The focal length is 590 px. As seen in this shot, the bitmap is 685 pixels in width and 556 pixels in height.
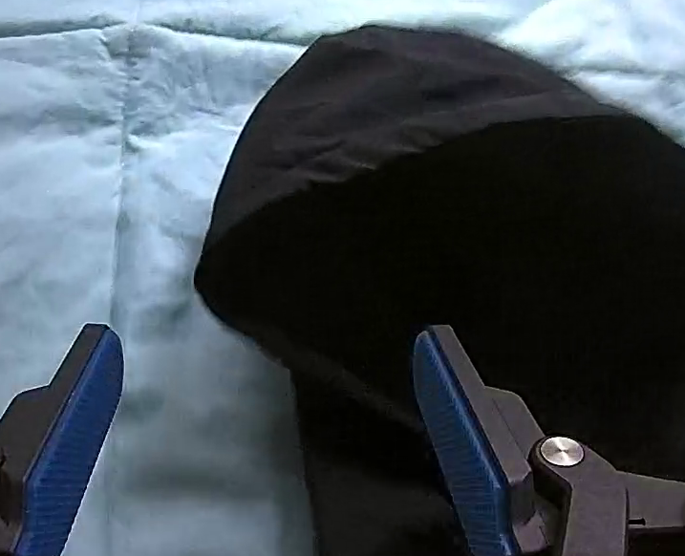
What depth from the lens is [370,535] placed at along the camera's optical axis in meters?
0.210

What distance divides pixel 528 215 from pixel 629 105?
233mm

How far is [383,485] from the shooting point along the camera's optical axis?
0.219 m

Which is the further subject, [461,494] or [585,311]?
[585,311]

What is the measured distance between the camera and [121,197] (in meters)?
0.268

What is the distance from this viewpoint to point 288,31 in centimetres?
32.7

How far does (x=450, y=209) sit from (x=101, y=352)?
137 millimetres

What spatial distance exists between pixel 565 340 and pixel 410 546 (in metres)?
0.105

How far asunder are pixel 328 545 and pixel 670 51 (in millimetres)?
440

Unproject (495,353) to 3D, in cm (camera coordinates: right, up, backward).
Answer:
(6.2, -3.2, -23.6)

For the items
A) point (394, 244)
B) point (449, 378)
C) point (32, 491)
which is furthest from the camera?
point (394, 244)

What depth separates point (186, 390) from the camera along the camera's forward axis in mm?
244

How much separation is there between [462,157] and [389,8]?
20.7cm

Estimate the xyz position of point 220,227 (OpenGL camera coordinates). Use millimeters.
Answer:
(-41, 16, -195)

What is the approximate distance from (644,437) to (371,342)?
0.146 metres

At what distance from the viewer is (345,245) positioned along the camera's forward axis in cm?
20.4

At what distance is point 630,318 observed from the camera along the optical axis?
0.791 feet

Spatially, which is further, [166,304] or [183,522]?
[166,304]

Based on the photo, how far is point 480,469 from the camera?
0.083 m

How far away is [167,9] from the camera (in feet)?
1.026

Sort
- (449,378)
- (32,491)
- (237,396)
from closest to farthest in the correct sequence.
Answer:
(32,491) < (449,378) < (237,396)

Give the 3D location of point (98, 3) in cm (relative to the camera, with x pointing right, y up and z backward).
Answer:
(-14.3, 16.0, -30.3)

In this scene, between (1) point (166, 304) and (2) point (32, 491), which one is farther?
(1) point (166, 304)
